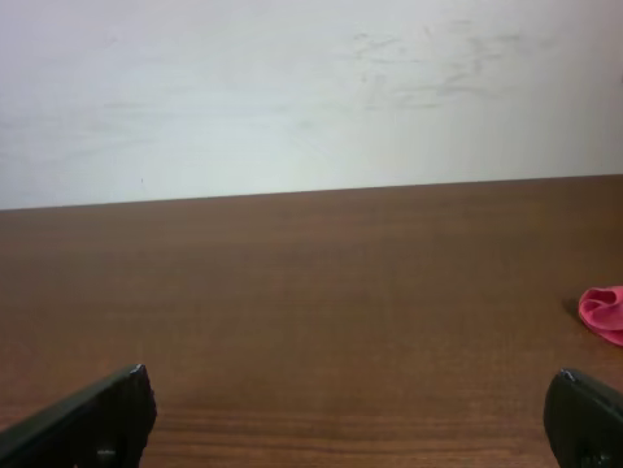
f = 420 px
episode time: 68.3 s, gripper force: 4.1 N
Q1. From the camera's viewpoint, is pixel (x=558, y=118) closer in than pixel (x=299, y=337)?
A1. no

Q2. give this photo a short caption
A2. gripper over a mostly bare surface

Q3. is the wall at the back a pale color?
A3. yes, the wall at the back is whitish.

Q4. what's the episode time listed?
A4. 68.3 s

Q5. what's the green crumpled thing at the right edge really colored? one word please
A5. pink

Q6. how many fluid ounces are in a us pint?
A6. there are 16 us fluid ounces in a us pint.

